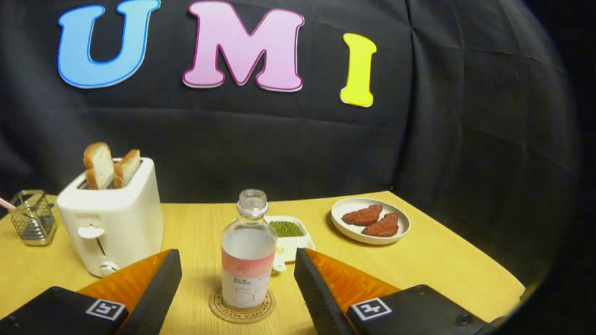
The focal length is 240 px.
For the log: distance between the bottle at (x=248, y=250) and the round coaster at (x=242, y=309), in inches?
Looks like 5.0 in.
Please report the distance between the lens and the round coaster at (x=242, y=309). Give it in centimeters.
That's 24.7 cm.
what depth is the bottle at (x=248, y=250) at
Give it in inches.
I'd estimate 8.2 in.
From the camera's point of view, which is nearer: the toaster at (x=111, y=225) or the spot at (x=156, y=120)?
The toaster at (x=111, y=225), I think.
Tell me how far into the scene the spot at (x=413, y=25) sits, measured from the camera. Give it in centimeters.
Around 89.0 cm.
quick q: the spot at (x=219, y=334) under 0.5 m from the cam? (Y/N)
Y
